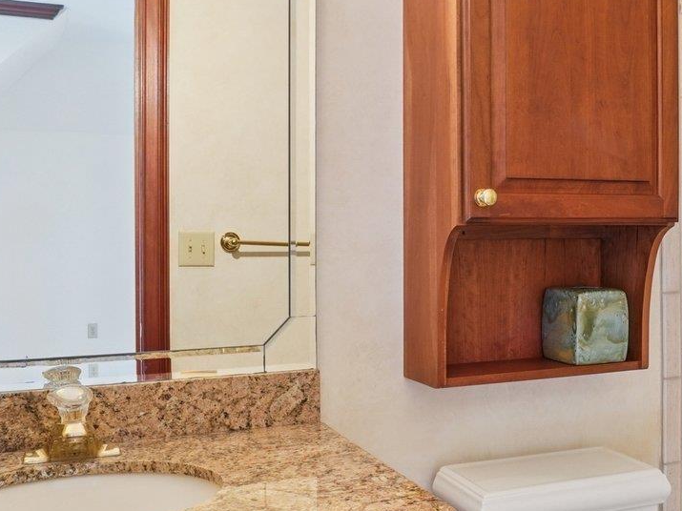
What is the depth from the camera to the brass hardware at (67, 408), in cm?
129.6
